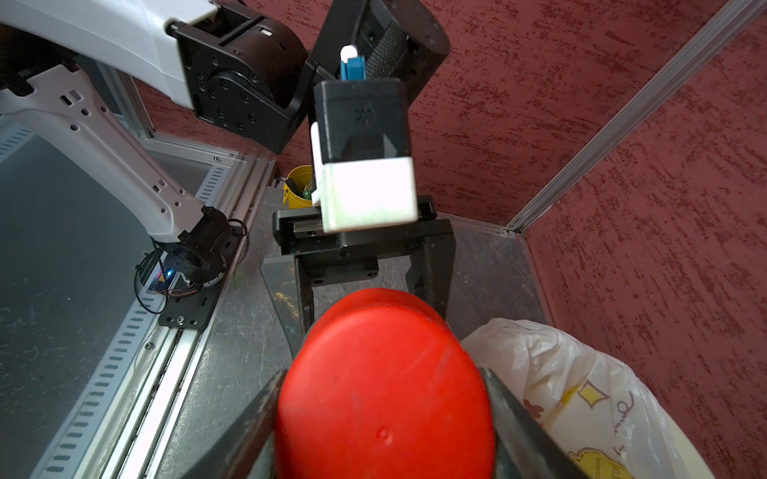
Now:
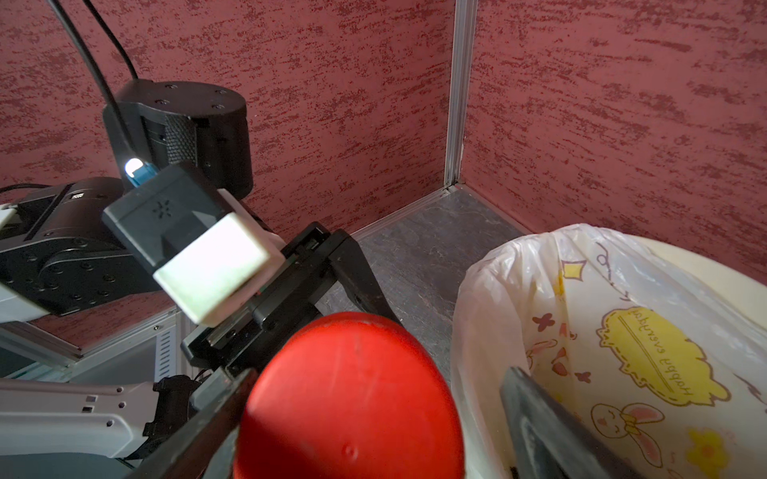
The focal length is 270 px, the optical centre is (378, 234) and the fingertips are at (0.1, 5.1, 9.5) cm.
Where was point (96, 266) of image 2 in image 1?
[251, 102]
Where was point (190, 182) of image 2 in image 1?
[396, 106]
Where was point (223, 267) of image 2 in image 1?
[377, 201]
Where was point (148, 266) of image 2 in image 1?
[325, 154]
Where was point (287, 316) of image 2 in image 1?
[357, 254]
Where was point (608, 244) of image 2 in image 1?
[640, 401]
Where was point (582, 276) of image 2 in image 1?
[595, 405]
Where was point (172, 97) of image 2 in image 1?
[400, 4]
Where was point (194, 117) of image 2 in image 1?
[411, 39]
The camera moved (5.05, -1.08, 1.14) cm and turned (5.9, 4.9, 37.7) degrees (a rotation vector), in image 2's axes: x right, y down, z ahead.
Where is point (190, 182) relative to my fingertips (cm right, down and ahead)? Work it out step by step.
In image 1: (396, 106)
Lens distortion: small
Corrected for the turn = (396, 106) rotated by (-5.9, -4.9, -37.7) degrees = (303, 158)
Parallax in x = 303 − 190 = 113 px
Pixels from centre = 303 − 378 = -75 px
Depth = (focal length × move right − pixels from centre × move ahead) ÷ parallax = (270 × 5.05 − (-75) × 1.14) ÷ 113 = (1363.5 − (-85.5)) ÷ 113 = 1449 ÷ 113 = 12.8 cm
Right of the camera ≈ -9.0 cm
Down from the camera ≈ -2.3 cm
Offset = (right, down, depth) − fingertips = (-9.0, -2.3, 12.8) − (0.1, 5.1, 9.5) = (-9.1, -7.4, 3.3) cm
Between the fingers? no
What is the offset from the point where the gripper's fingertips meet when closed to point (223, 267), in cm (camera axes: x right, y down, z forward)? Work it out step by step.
In image 1: (377, 201)
Lens distortion: small
Corrected for the turn = (377, 201) rotated by (-5.9, -4.9, -37.7) degrees = (344, 242)
Parallax in x = 344 − 223 = 121 px
Pixels from centre = 344 − 378 = -34 px
Depth = (focal length × move right − pixels from centre × move ahead) ÷ parallax = (270 × 5.05 − (-34) × 1.14) ÷ 121 = (1363.5 − (-38.76)) ÷ 121 = 1402.26 ÷ 121 = 11.6 cm
Right of the camera = (x − centre x) × depth ÷ focal length = (223 − 378) × 11.6 ÷ 270 = -6.7 cm
Down from the camera = (y − centre y) × depth ÷ focal length = (267 − 234) × 11.6 ÷ 270 = 1.4 cm
Offset = (right, down, depth) − fingertips = (-6.7, 1.4, 11.6) − (0.1, 5.1, 9.5) = (-6.8, -3.7, 2.1) cm
Between the fingers? no
